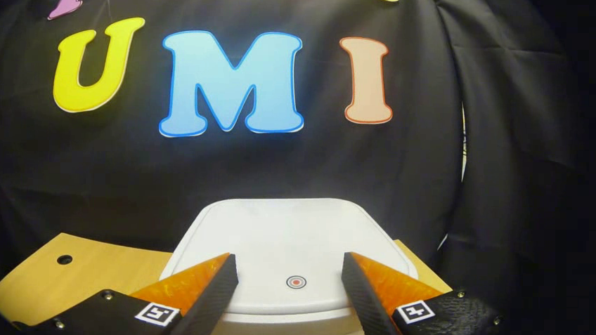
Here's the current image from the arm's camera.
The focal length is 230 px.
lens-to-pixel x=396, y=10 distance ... 55 centimetres
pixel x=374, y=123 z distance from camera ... 61 centimetres
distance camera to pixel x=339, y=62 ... 55 centimetres
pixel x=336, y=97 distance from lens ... 57 centimetres
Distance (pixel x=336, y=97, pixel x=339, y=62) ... 12 centimetres
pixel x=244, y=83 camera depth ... 49 centimetres
